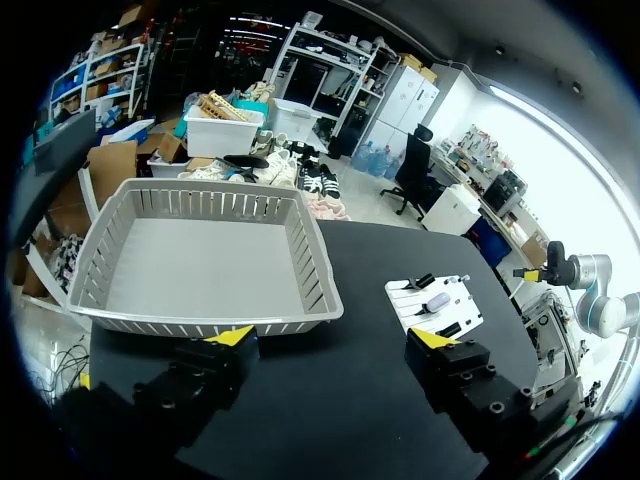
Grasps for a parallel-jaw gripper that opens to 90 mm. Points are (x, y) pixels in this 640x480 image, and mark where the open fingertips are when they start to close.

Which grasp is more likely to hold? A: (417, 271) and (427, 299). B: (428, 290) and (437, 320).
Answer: B

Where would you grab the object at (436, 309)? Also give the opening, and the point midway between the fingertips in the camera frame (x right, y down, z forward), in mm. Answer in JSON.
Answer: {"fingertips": [[427, 296], [438, 316]], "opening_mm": 45, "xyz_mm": [186, 103, 360]}

